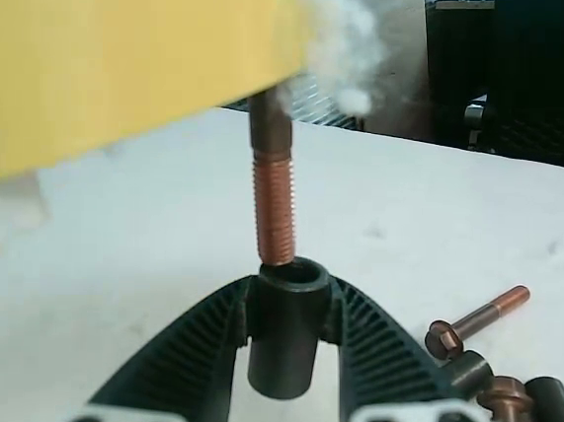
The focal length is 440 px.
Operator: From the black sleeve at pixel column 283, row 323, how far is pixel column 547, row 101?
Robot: My estimate is 71.5 cm.
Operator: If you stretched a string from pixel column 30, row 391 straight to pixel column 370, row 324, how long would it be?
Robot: About 22.0 cm.
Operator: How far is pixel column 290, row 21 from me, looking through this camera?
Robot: Maybe 8.0 cm.
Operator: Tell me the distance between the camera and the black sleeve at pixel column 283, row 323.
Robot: That's 11.8 cm.
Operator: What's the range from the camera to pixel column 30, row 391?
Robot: Roughly 24.4 cm from the viewpoint.
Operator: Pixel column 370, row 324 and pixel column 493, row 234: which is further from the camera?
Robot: Pixel column 493, row 234 sits farther back.
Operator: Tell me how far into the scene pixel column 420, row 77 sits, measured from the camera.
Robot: Close to 146.6 cm.
